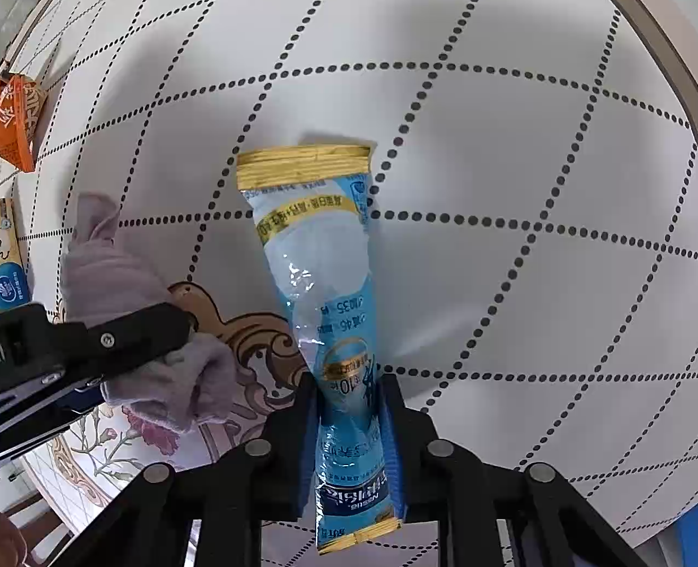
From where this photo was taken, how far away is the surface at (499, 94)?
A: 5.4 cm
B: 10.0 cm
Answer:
B
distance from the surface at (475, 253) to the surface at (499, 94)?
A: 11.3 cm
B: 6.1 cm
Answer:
B
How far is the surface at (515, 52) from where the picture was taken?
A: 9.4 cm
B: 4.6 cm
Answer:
A
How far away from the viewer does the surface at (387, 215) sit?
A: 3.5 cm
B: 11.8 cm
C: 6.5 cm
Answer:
B
